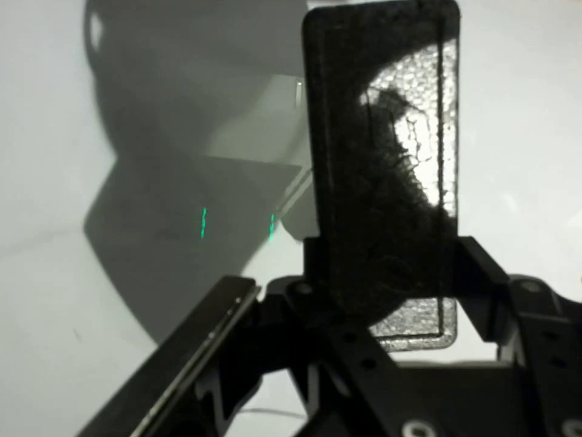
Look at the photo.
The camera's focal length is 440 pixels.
Out of the duster at 380,175 and the spot at pixel 532,336, the one further from the camera is the duster at 380,175.
By my estimate, the spot at pixel 180,392 is 8.6 cm from the camera.
The spot at pixel 80,228 has a depth from the camera of 26.2 cm.
Checking the spot at pixel 210,382 against the spot at pixel 438,153, the one with less depth is the spot at pixel 210,382.
The straight-line distance between the spot at pixel 80,228 and the duster at 380,175 is 19.0 cm.
Looking through the camera, the spot at pixel 333,331 is about 9.6 cm away.
Looking through the camera, the spot at pixel 43,291 is about 24.5 cm away.
